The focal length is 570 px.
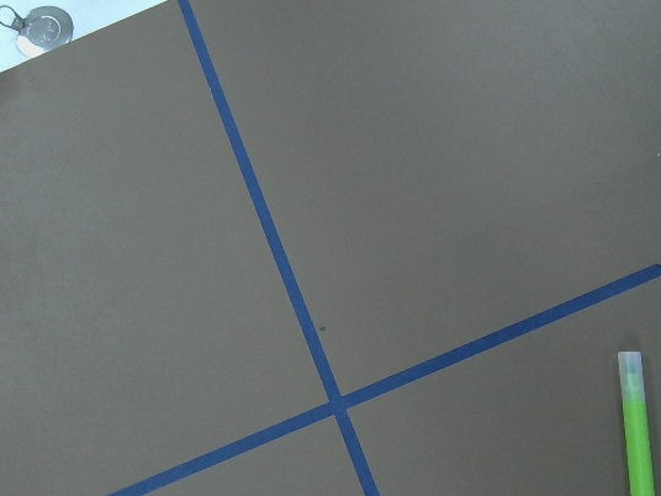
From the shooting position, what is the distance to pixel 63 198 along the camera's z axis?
1.679ft

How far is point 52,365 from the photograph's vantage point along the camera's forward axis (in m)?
0.47

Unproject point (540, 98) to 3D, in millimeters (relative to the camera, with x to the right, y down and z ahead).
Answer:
(176, -125, 474)

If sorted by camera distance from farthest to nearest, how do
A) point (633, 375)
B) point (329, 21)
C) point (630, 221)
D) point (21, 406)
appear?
point (329, 21) → point (21, 406) → point (630, 221) → point (633, 375)

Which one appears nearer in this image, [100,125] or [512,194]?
[512,194]

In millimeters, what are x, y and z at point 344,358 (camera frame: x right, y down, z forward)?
(11, 86, 444)

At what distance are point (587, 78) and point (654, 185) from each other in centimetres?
10.5

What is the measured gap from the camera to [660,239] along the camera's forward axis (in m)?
0.43

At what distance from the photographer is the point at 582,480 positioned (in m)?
0.40

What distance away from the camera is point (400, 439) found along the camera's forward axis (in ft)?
1.39

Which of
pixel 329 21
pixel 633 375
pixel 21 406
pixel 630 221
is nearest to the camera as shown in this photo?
pixel 633 375

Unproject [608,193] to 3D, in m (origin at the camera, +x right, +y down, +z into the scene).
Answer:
(0.221, -0.044, 0.447)

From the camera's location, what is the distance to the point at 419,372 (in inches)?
17.05

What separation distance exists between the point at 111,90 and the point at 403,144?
27.2 cm

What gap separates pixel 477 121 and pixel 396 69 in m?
0.09

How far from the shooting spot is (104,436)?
45.4cm

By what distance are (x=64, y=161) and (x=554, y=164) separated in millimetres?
422

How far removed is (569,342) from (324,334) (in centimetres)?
18.6

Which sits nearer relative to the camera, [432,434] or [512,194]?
[432,434]

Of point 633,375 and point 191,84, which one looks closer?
point 633,375

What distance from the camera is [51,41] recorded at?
0.67 metres

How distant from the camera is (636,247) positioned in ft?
1.42

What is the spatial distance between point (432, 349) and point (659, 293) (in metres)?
0.18
